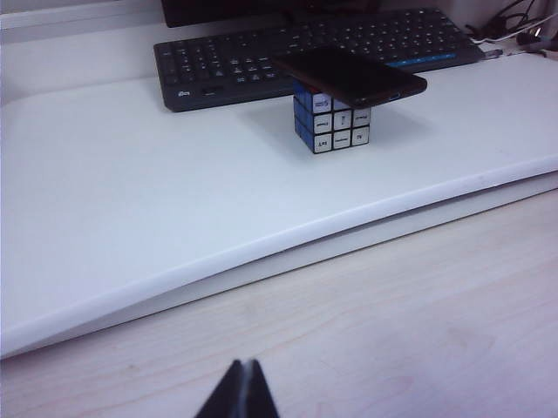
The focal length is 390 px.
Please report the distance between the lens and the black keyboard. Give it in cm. 50.9 centimetres
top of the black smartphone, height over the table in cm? 6.9 centimetres
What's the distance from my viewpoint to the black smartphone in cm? 33.0 centimetres
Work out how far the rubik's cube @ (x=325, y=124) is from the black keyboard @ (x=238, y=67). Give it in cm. 20.8 centimetres
